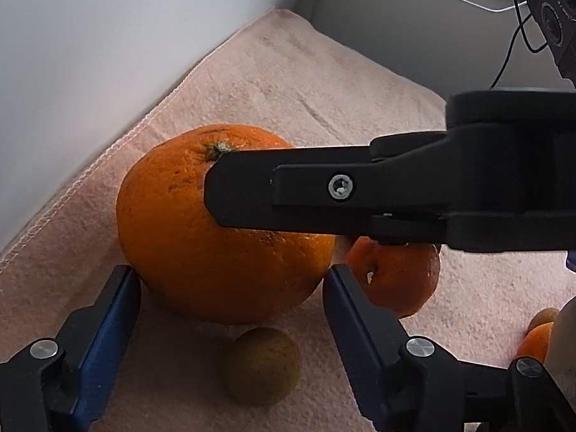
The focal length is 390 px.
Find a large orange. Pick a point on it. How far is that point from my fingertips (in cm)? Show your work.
Where the fingertips would meet: at (231, 273), depth: about 13.1 cm
Large orange: at (213, 272), depth: about 10.3 cm
Ahead = object depth - fingertip depth = 10.3 - 13.1 = -2.8 cm
Right of the fingertips: about -0.5 cm
Down from the fingertips: about -0.8 cm
Straight-line distance = sqrt(ahead^2 + right^2 + down^2) = sqrt((-2.8)^2 + (-0.5)^2 + (-0.8)^2) = 3.0 cm
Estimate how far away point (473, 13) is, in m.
0.38
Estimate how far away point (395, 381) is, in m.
0.07
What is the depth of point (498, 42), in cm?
38.6
